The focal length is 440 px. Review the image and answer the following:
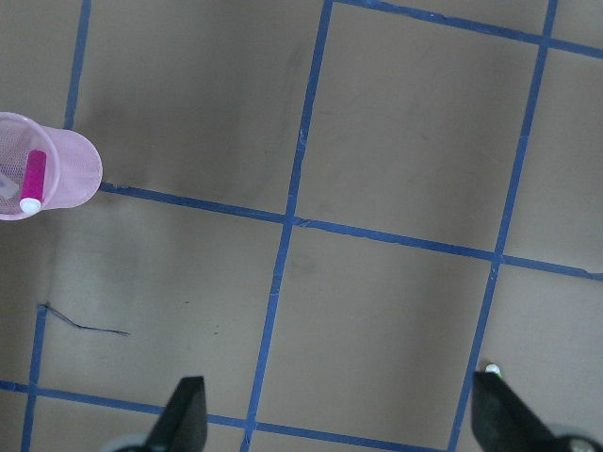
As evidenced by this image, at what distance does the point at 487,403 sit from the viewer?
5.23 inches

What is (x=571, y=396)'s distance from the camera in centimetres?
51.5

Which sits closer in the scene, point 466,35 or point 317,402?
point 466,35

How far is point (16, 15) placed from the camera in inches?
17.59

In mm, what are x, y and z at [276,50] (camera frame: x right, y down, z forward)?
(-28, -185, 461)

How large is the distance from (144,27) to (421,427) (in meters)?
0.54

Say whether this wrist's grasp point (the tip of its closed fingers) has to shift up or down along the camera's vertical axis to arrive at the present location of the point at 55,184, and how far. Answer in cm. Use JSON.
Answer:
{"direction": "up", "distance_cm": 9.3}

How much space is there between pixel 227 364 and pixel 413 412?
222mm

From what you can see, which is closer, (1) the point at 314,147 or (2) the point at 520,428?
(2) the point at 520,428

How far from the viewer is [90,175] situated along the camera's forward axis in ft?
1.42

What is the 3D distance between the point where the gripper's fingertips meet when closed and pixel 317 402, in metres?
0.37

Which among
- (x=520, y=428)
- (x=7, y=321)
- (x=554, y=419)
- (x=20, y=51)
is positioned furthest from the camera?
(x=554, y=419)

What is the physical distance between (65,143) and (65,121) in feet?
0.26

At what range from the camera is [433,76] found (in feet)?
1.54

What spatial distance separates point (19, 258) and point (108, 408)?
0.19 metres

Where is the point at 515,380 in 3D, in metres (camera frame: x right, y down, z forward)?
(0.248, 0.181, 0.510)

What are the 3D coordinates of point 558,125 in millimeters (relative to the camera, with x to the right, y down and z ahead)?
(280, -111, 481)

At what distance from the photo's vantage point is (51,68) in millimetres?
454

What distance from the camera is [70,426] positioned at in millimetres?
496

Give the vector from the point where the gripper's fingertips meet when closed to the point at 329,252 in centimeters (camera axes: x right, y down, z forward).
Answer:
(1.7, -2.8, 32.6)

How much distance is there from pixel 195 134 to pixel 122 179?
0.09 metres

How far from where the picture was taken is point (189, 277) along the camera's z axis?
0.48 meters

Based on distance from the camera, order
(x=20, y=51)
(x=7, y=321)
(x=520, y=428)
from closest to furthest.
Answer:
(x=520, y=428)
(x=20, y=51)
(x=7, y=321)

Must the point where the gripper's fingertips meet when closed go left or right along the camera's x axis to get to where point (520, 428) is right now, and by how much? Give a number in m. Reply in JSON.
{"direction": "right", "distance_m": 0.044}

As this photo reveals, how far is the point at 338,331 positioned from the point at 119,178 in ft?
0.96

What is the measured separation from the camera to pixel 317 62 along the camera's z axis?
18.27 inches
